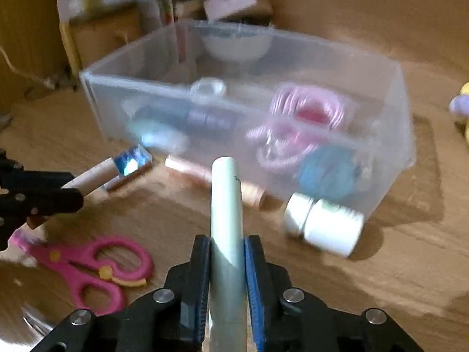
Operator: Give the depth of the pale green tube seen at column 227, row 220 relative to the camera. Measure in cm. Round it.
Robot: 12 cm.
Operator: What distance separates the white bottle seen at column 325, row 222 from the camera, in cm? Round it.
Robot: 15 cm.
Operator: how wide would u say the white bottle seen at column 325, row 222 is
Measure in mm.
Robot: 29 mm.
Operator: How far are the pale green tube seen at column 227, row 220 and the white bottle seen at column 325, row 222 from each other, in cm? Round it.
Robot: 7 cm.
